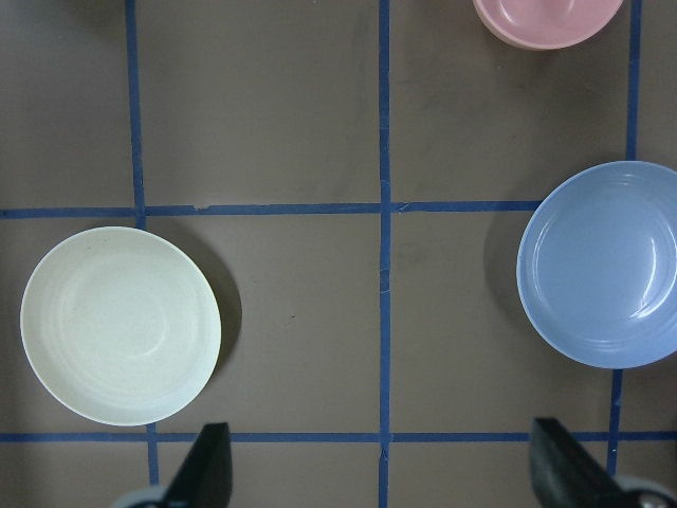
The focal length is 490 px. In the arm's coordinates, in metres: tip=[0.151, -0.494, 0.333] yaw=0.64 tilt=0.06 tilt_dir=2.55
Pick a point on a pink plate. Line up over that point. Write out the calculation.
Pink plate: at (525, 23)
Spot straight below the gripper: (360, 293)
Gap right in the picture ~ 0.157 m
Gap up in the picture ~ 0.252 m
Picture right, in the arm's axes = (cos(yaw), sin(yaw)) = (cos(0.64), sin(0.64)) = (0.802, 0.597)
Picture up, in the arm's axes = (-sin(yaw), cos(yaw)) = (-0.597, 0.802)
Move = gap right * picture right + gap up * picture up = 0.157 * (0.802, 0.597) + 0.252 * (-0.597, 0.802) = (-0.025, 0.296) m
New position = tip + move = (0.151, -0.494) + (-0.025, 0.296) = (0.126, -0.198) m
Distance to move = sqrt((-0.025)**2 + 0.296**2) = 0.297 m
Lined up to begin with (within 0.02 m)? 0.297 >= 0.02, so no
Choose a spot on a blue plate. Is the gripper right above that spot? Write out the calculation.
Blue plate: at (598, 248)
Spot straight below the gripper: (360, 293)
Gap right in the picture ~ 0.234 m
Gap up in the picture ~ 0.041 m
Picture right, in the arm's axes = (cos(yaw), sin(yaw)) = (cos(0.64), sin(0.64)) = (0.802, 0.597)
Picture up, in the arm's axes = (-sin(yaw), cos(yaw)) = (-0.597, 0.802)
Move = gap right * picture right + gap up * picture up = 0.234 * (0.802, 0.597) + 0.041 * (-0.597, 0.802) = (0.163, 0.173) m
New position = tip + move = (0.151, -0.494) + (0.163, 0.173) = (0.314, -0.321) m
Distance to move = sqrt(0.163**2 + 0.173**2) = 0.238 m
Lined up (within 0.02 m)? 0.238 >= 0.02, so no
